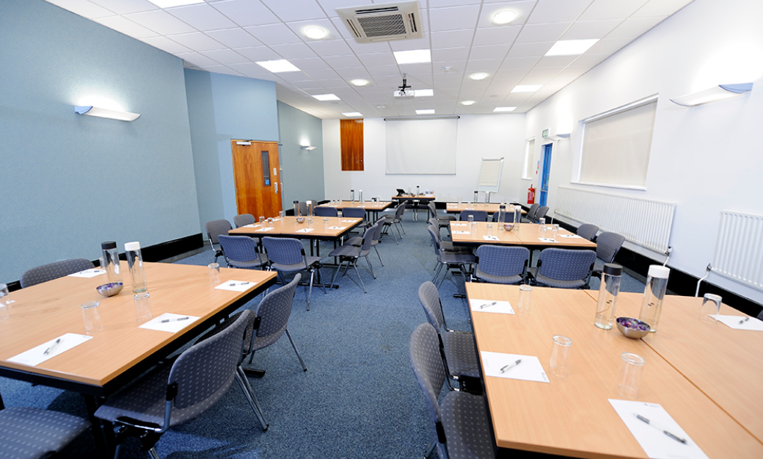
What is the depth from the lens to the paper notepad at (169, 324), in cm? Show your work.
Edge pixels: (138, 327), (200, 317)
True size parallel to the image plane: about 32.3 cm
Size in pixels = sqrt((200 - 138)^2 + (327 - 317)^2) = 63 px
Focal length: about 300 px
Distance = focal length * true size / size in pixels = 300 * 32.3 / 63 = 153.8 cm
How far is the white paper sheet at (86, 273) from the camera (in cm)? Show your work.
Edge pixels: (68, 275), (105, 271)
True size parallel to the image plane: about 29.9 cm
Size in pixels = sqrt((105 - 68)^2 + (275 - 271)^2) = 37 px
Distance = focal length * true size / size in pixels = 300 * 29.9 / 37 = 242.4 cm
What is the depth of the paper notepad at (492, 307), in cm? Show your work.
Edge pixels: (470, 304), (512, 307)
True size parallel to the image plane: about 25.2 cm
Size in pixels = sqrt((512 - 470)^2 + (307 - 304)^2) = 42 px
Distance = focal length * true size / size in pixels = 300 * 25.2 / 42 = 180.0 cm
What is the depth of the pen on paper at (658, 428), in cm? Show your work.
Edge pixels: (634, 414), (687, 443)
True size parallel to the image plane: about 18.4 cm
Size in pixels = sqrt((687 - 634)^2 + (443 - 414)^2) = 60 px
Distance = focal length * true size / size in pixels = 300 * 18.4 / 60 = 92.0 cm
